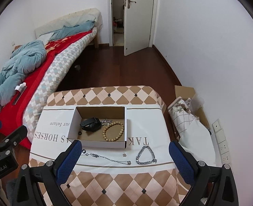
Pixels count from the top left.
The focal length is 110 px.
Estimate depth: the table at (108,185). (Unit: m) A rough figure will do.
It's about 0.24 meters away.
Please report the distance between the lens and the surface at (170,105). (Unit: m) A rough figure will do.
It's 0.85 meters away.
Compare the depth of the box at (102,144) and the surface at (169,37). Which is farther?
That's the surface at (169,37).
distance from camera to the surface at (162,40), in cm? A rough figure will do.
About 159 centimeters.
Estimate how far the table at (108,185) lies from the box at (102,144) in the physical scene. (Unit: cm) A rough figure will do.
Roughly 14 centimeters in a straight line.
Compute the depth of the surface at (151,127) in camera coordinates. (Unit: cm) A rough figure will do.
38 centimeters or so.
